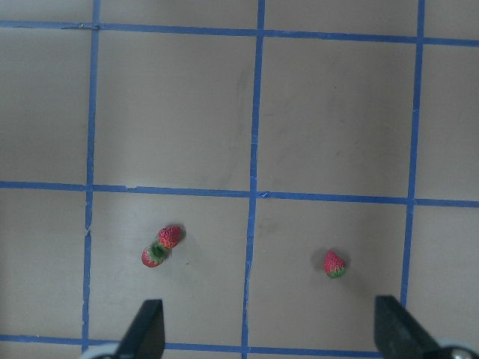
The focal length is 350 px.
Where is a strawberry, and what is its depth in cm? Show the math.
Pixel: (334, 265)
Opposite edges: (326, 272), (340, 258)
Size in pixels = √((340 - 326)² + (272 - 258)²) = 20 px
Real size ≈ 2.9 cm
Depth = focal length · real size / size in pixels = 350 · 2.9 / 20 = 50.8 cm
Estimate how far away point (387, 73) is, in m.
0.508
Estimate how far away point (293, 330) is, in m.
0.520
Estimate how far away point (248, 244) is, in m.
0.517
